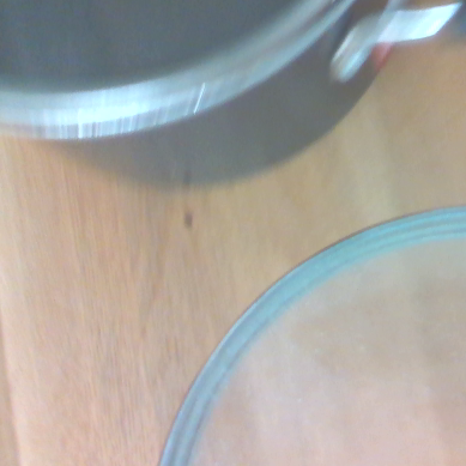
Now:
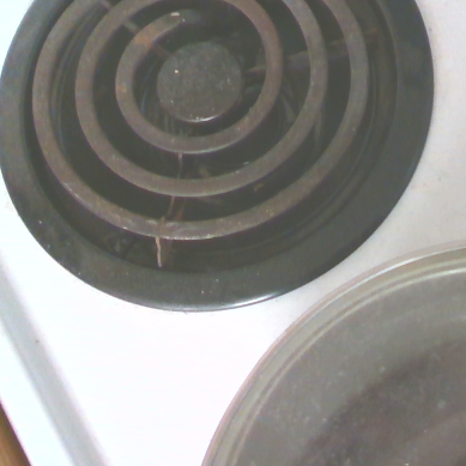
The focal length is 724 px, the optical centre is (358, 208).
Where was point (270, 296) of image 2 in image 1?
out of view
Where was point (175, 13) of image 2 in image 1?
out of view
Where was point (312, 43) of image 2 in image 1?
out of view
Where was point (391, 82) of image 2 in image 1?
out of view
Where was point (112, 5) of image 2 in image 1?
out of view
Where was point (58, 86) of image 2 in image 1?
out of view
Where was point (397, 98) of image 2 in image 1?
out of view
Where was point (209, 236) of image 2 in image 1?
out of view
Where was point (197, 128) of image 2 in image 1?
out of view
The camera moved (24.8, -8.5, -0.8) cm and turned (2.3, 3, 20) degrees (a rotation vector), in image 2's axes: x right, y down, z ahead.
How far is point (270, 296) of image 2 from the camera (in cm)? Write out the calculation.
In image 1: out of view, so can't triangulate
Depth by eye ~ 28.0 cm
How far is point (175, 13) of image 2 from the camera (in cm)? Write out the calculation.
In image 1: out of view, so can't triangulate
Depth by eye ~ 30.7 cm
